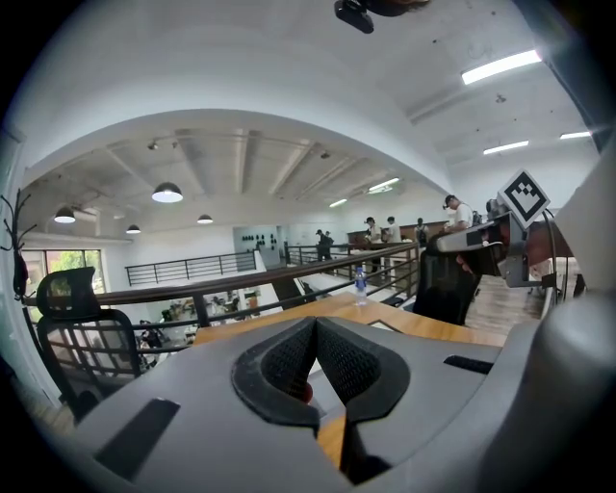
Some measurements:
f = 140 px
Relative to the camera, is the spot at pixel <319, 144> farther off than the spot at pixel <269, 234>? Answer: no
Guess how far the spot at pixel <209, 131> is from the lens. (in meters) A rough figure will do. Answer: 1.9 m
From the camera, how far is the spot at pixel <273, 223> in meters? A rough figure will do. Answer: 6.0 m
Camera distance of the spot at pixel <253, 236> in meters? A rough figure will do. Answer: 5.8 m
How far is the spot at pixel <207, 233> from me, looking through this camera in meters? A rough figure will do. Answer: 5.0 m
